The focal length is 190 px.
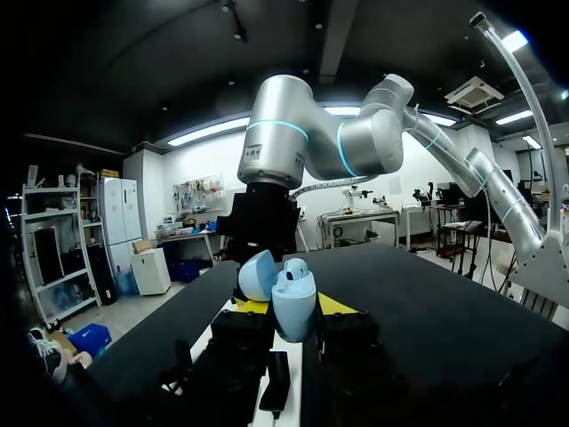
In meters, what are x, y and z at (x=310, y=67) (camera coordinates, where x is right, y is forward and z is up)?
(0.212, 2.231, 2.519)

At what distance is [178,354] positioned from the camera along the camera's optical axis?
148 mm

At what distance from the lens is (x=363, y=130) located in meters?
0.234

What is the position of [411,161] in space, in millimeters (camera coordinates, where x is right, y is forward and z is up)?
(2194, 3001, 1207)

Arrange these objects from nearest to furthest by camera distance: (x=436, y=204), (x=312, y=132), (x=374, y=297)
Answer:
(x=312, y=132) < (x=374, y=297) < (x=436, y=204)

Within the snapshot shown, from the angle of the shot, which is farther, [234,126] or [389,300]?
[234,126]

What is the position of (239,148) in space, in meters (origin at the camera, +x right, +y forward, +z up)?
(-1.050, 3.101, 1.377)

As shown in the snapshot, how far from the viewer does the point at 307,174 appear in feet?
10.036

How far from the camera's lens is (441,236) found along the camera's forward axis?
2484mm

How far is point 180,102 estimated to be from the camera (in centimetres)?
247.0

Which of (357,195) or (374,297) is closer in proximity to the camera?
(374,297)

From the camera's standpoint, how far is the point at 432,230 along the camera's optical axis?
9.707 feet

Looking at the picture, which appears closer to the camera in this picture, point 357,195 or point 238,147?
point 357,195

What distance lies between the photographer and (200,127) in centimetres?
266.0

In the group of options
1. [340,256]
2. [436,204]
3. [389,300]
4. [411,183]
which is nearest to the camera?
[389,300]

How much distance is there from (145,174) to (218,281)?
3592 mm

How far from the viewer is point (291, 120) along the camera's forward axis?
0.756 feet

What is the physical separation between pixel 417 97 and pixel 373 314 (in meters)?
3.998

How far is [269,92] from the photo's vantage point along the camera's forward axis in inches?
9.12

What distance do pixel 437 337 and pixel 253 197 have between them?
0.314m

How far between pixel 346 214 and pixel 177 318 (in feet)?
7.632

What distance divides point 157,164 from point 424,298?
4.413 m

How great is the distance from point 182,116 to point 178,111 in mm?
197
